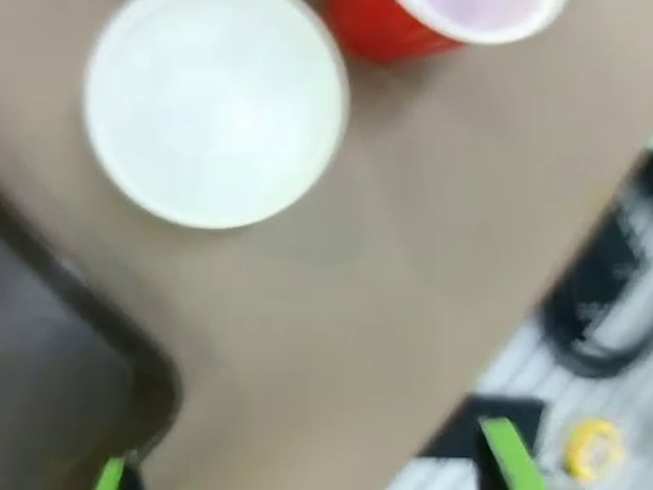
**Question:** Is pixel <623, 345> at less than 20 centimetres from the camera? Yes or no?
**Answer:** No

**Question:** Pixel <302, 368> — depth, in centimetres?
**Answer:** 31.8 centimetres or so.

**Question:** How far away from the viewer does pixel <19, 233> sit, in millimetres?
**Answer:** Close to 252 millimetres.

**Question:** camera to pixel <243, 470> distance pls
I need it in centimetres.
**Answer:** Looks like 31.0 centimetres.

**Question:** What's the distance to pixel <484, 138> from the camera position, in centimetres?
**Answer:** Depth: 34.9 centimetres.

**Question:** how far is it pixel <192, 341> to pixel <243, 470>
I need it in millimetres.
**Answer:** That's roughly 77 millimetres.

